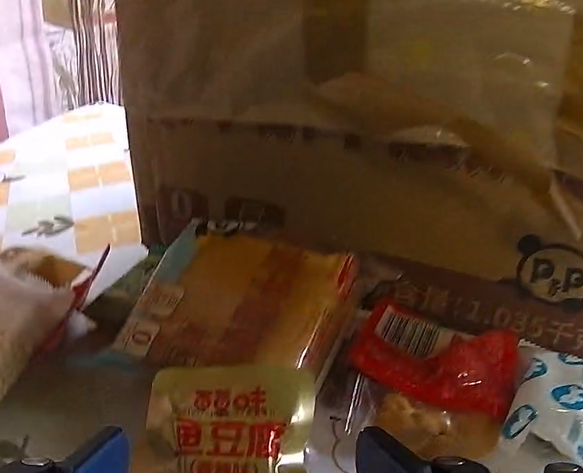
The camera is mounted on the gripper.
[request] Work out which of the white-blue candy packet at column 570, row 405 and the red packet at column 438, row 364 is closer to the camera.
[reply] The white-blue candy packet.
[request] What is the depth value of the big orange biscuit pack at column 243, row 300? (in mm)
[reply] 203 mm.
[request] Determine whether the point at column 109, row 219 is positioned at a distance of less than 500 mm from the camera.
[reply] Yes.
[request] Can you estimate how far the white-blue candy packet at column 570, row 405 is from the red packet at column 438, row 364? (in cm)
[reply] 6.6 cm.
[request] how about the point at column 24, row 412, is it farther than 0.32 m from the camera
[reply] No.
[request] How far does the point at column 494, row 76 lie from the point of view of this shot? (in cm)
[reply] 19.5 cm.
